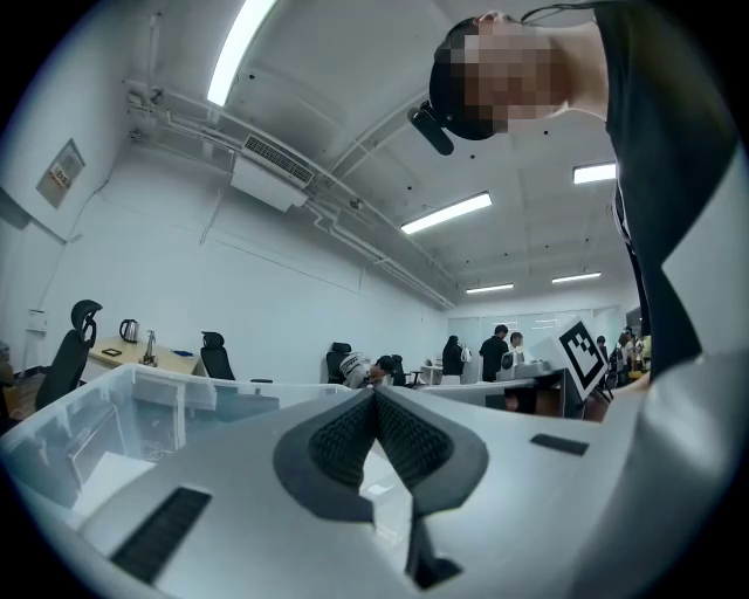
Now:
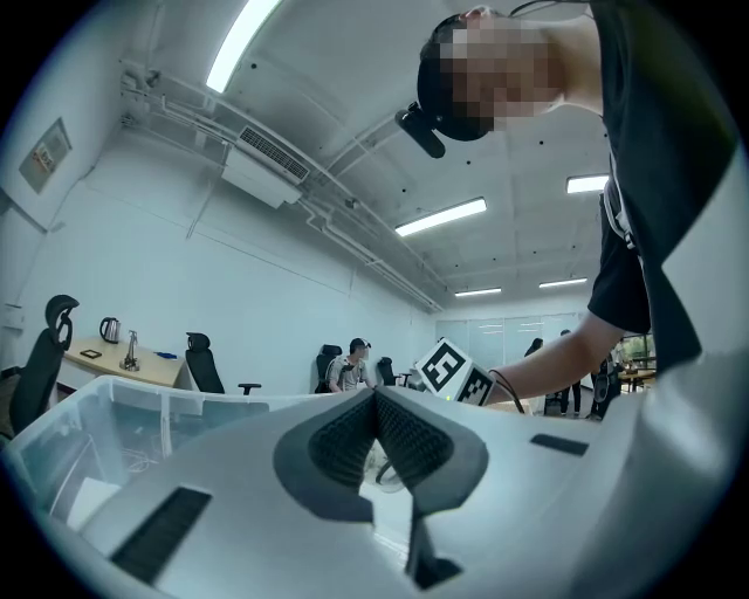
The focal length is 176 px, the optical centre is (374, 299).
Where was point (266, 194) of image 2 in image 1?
[274, 199]
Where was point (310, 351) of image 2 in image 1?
[320, 349]
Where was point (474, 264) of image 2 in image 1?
[485, 260]
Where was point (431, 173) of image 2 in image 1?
[435, 170]
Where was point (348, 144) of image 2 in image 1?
[349, 146]
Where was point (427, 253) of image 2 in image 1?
[437, 250]
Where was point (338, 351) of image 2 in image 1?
[348, 348]
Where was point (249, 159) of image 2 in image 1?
[256, 166]
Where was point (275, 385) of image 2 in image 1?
[286, 381]
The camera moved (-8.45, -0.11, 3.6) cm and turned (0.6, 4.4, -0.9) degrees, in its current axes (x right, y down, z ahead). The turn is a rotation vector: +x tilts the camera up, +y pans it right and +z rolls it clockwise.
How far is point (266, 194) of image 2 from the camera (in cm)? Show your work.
In image 1: (274, 199)
Lens distortion: too large to triangulate
Depth by eye ≈ 182.6 cm
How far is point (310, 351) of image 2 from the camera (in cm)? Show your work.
In image 1: (320, 349)
Lens distortion: small
With the camera's turn undone = (320, 349) rotated by (-0.6, -4.4, 0.9) degrees = (304, 351)
Shift in x = 304 - 310 = -6 px, too small to triangulate
Depth by eye ≈ 251.2 cm
